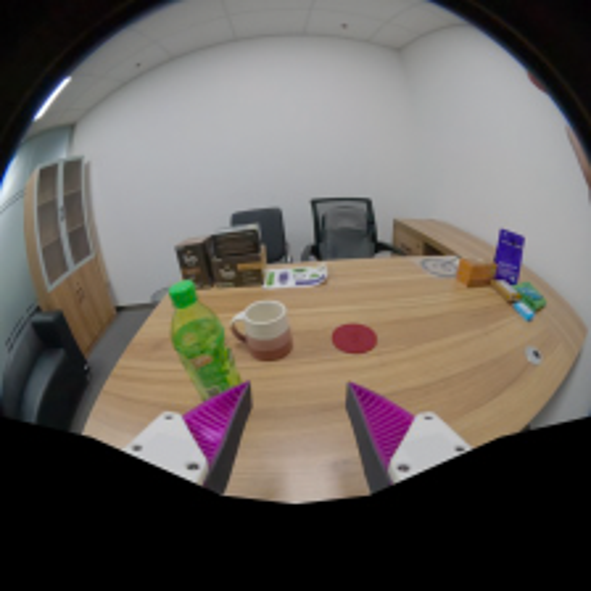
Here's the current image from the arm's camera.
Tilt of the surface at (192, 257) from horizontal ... 89°
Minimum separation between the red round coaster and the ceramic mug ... 8 cm
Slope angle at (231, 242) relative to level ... 89°
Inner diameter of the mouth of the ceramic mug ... 7 cm
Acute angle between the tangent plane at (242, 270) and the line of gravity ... 0°
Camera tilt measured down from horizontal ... 29°
